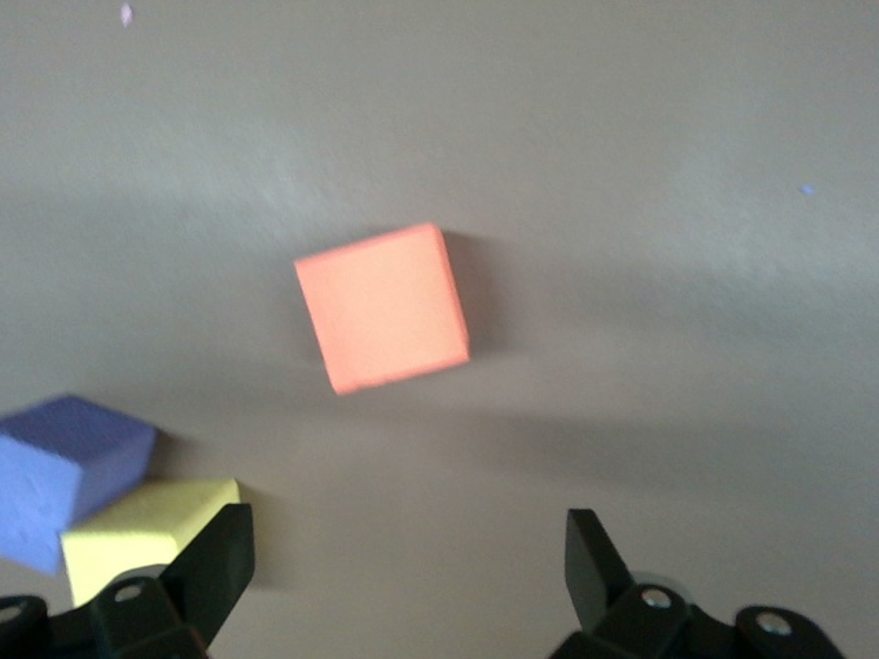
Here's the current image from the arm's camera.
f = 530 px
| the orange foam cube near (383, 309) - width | 6.3 centimeters |
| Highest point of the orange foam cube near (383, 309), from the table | 5.8 centimeters |
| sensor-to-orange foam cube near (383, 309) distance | 22.9 centimeters |
